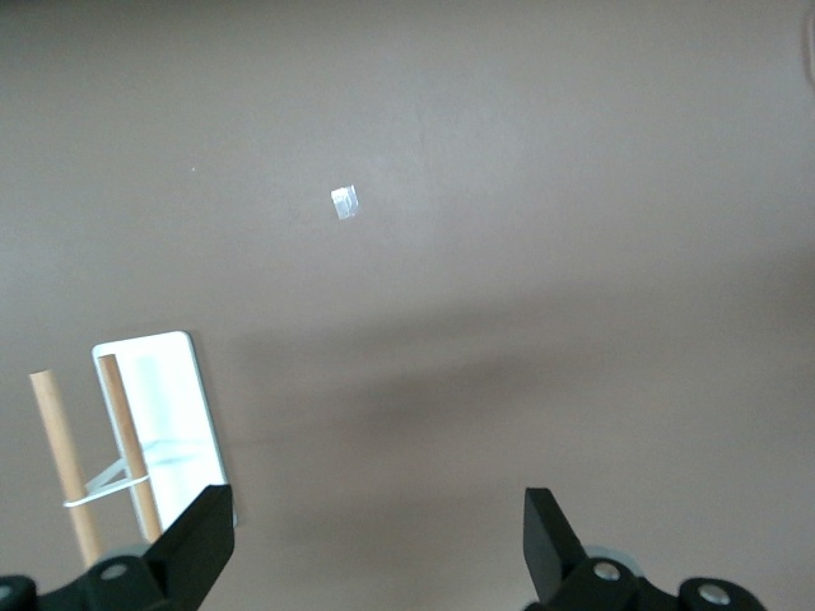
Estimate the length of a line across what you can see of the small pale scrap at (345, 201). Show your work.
Physical span ≈ 3.1 cm
Opposite edges: (341, 187), (351, 216)
Span in pixels = sqrt((351 - 341)^2 + (216 - 187)^2) = 31 px
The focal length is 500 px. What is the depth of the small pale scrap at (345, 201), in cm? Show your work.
Depth = focal length * physical span / span in pixels = 500 * 3.1 / 31 = 50.0 cm
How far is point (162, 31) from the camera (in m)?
0.486
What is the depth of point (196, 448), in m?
0.554
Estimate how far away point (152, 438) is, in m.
0.556
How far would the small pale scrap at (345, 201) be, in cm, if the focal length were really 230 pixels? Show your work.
Depth = focal length * physical span / span in pixels = 230 * 3.1 / 31 = 23.0 cm
